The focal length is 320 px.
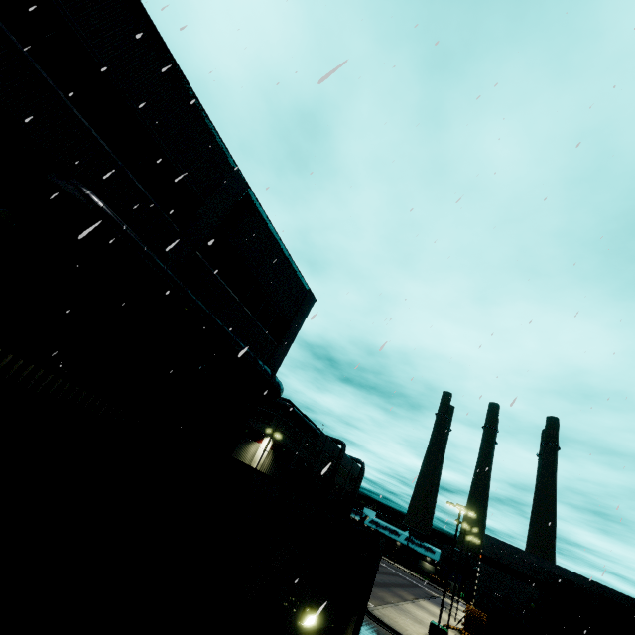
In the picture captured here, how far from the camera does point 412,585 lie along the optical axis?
58375mm

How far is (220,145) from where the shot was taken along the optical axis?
13.1 meters

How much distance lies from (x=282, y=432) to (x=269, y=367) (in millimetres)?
32459

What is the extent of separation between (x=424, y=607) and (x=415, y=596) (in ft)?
31.2

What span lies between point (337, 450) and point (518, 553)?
101 feet

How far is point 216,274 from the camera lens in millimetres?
13773

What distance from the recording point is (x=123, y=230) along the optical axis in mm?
9414

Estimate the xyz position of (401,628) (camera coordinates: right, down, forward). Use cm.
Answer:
(625, 2318, 2366)

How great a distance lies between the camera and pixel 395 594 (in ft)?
128

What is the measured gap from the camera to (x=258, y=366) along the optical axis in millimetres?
14953

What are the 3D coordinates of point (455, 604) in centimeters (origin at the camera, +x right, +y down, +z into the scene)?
(2708, 5620, 6212)

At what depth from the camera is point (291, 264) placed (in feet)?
58.9

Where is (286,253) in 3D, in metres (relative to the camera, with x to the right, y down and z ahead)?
(-1.70, -3.49, 17.30)

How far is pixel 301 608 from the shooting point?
7020 mm

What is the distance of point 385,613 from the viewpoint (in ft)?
84.2
